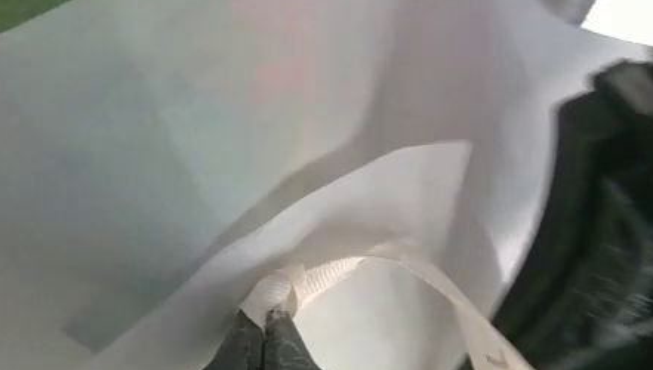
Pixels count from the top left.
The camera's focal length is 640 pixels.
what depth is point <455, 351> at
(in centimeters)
21 cm, roughly.
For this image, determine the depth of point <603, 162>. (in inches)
Point <603, 162> sits about 6 in away.
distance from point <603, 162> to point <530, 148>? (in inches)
approx 3 in
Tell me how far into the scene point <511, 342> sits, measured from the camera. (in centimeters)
It's roughly 19 cm from the lens.
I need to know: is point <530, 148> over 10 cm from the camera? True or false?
true
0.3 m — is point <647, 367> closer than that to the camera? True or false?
true
